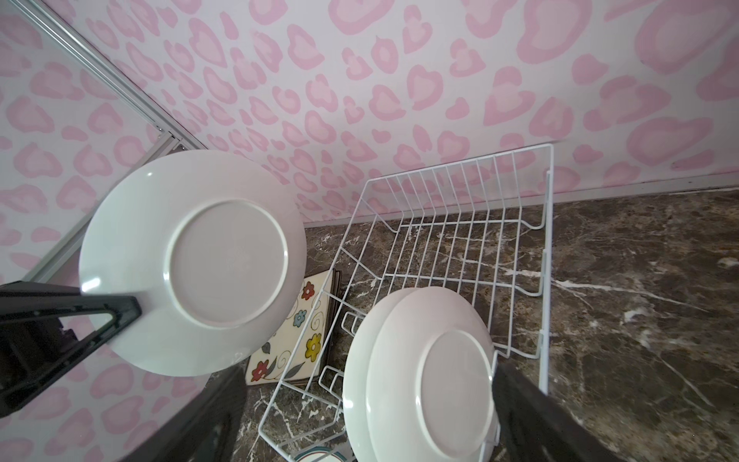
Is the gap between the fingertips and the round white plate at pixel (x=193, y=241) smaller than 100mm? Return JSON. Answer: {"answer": false}
